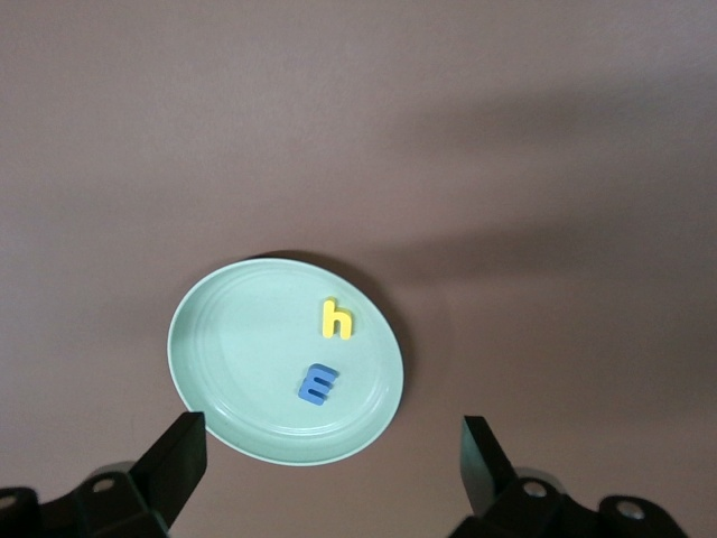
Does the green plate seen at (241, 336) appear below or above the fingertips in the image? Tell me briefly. The green plate seen at (241, 336) appears above the fingertips in the image.
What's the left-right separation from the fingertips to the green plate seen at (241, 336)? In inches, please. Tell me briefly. About 3.7 inches to the left, I think.
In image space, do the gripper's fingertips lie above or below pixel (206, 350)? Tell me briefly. The gripper's fingertips appear below pixel (206, 350) in the picture.
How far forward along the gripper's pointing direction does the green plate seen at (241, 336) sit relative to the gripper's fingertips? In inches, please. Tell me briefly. 8.4 inches in the pointing direction.
